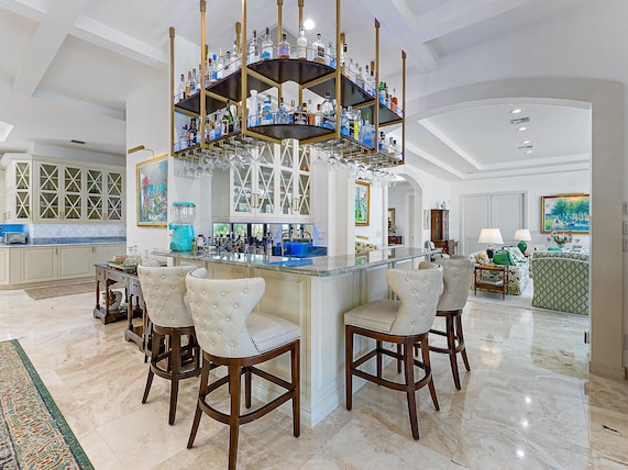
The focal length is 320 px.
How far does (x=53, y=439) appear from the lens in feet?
5.76

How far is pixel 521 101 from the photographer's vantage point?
122 inches

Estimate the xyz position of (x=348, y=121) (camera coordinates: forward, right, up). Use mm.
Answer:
(2508, 263, 896)

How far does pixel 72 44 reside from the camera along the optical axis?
296 centimetres

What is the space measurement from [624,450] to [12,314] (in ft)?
20.6

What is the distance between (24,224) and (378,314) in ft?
25.5

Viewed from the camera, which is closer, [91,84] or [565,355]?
[565,355]

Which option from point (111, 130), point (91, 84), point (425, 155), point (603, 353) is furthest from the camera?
point (425, 155)

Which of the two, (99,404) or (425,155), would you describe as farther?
(425,155)

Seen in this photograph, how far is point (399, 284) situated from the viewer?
193 cm

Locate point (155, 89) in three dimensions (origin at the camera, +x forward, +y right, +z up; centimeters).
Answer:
(361, -185, 169)

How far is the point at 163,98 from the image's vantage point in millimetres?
3389

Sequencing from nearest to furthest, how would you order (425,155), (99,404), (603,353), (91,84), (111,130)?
(99,404)
(603,353)
(91,84)
(111,130)
(425,155)

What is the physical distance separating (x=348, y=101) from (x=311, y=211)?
6.72 feet

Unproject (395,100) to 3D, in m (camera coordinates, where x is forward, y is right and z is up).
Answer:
(3.10, 0.78, 1.30)

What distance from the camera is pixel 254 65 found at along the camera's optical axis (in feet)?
7.18

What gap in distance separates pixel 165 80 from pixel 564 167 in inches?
360

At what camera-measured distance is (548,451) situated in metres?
1.78

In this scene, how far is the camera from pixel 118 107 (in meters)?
4.52

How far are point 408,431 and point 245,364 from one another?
1.10 metres

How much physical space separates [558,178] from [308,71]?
8764mm

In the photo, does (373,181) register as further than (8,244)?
No

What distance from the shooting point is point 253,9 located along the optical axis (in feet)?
8.39
